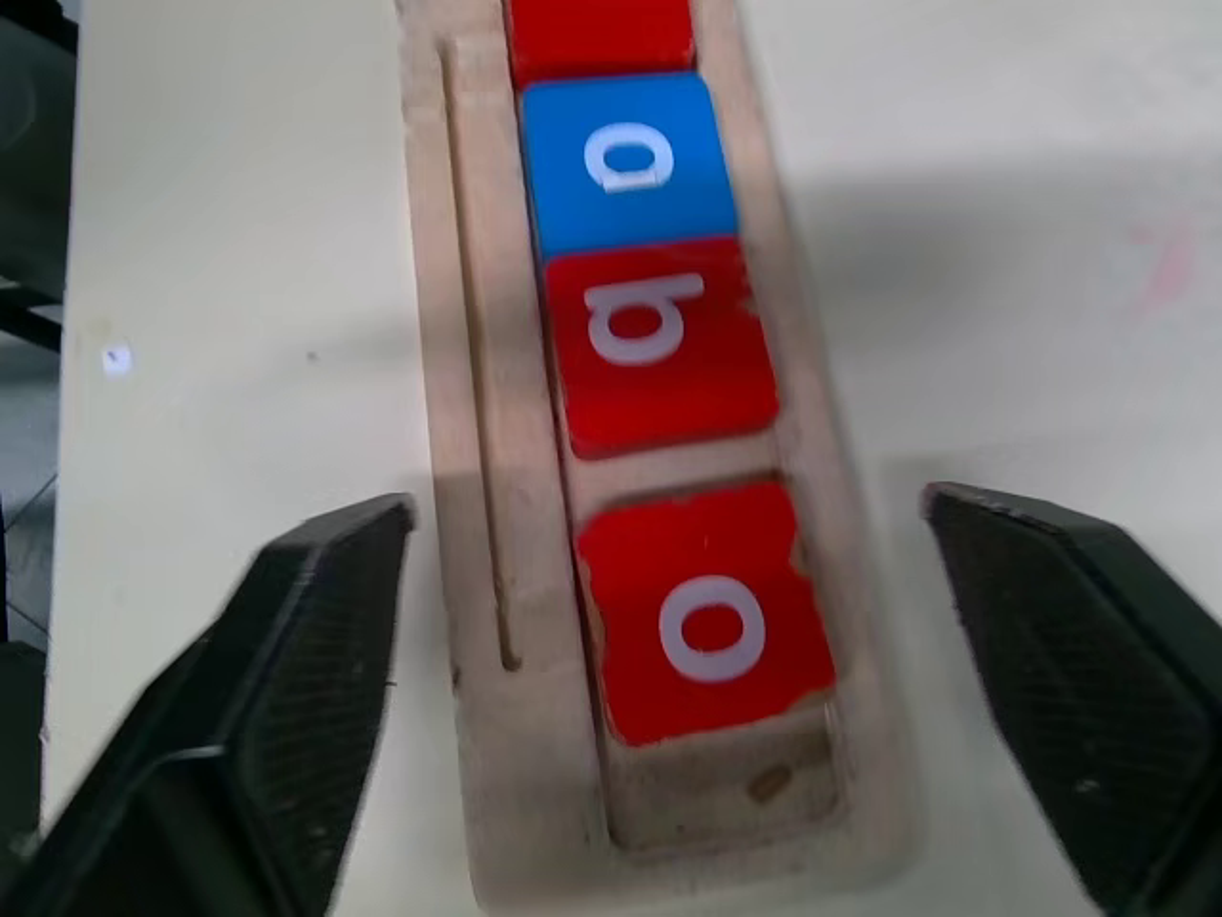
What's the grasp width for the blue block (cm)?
3.3 centimetres
